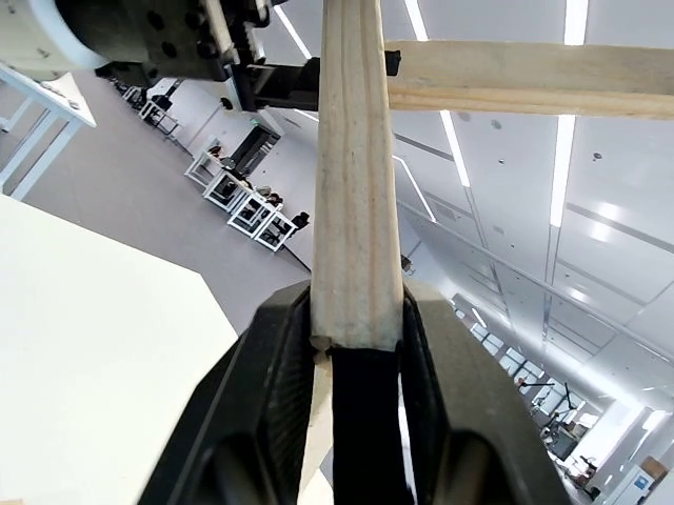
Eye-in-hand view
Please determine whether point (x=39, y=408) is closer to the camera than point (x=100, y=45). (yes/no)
no
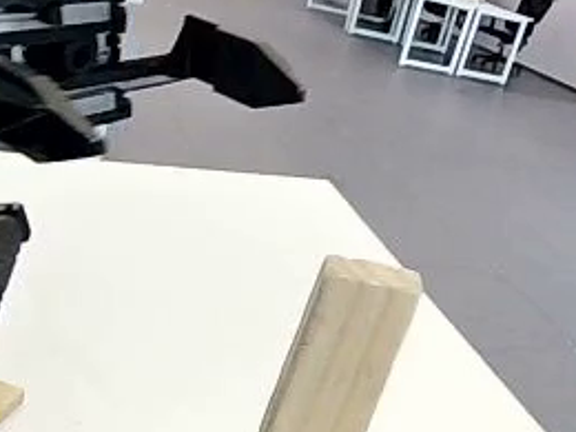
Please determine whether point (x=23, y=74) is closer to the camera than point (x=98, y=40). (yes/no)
yes
